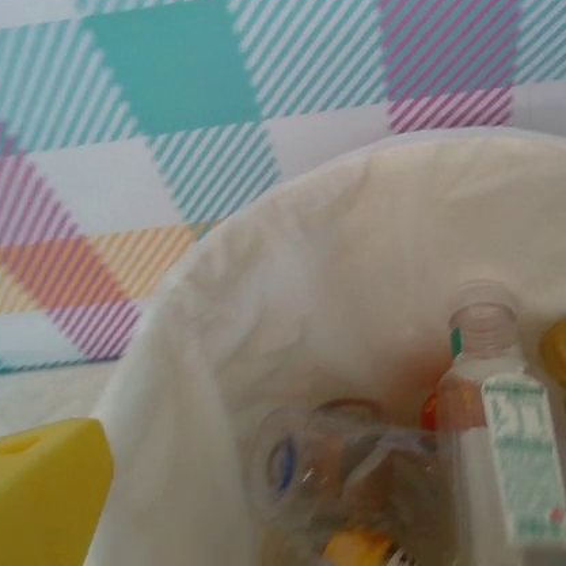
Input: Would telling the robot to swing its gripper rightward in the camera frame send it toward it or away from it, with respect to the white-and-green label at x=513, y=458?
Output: toward it
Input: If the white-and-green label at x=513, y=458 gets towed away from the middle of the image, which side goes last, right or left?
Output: left
